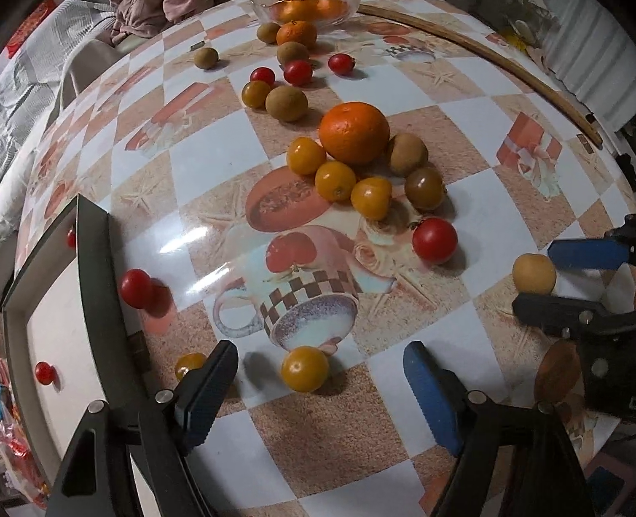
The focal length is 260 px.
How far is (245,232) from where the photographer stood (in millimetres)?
141

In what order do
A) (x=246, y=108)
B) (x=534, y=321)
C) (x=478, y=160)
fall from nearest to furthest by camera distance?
(x=534, y=321) < (x=478, y=160) < (x=246, y=108)

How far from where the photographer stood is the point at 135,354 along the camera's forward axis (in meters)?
0.127

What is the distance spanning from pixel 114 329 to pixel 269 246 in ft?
0.368

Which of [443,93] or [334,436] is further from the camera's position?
[443,93]

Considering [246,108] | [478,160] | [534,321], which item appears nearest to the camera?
[534,321]

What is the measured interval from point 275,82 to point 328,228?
0.140 metres

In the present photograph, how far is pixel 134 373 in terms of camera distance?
0.388 ft

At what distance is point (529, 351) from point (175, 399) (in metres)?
0.175

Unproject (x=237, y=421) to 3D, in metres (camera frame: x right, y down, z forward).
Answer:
(-0.043, 0.086, 0.113)

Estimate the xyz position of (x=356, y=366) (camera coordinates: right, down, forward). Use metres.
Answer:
(0.019, 0.052, 0.117)

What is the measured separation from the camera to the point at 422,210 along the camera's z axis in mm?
135

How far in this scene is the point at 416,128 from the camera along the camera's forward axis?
0.498ft

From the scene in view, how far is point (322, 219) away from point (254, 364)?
0.084m

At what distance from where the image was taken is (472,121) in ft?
0.498

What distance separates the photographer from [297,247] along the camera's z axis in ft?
0.445

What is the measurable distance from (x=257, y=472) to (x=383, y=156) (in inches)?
7.70

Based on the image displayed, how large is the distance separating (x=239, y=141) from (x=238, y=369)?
0.143 m

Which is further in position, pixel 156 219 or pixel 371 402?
pixel 156 219

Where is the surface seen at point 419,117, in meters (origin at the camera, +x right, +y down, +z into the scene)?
(0.071, -0.101, 0.155)

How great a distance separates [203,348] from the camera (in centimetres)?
12.5

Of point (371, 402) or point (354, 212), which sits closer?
point (371, 402)

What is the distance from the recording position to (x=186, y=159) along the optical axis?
0.162 m
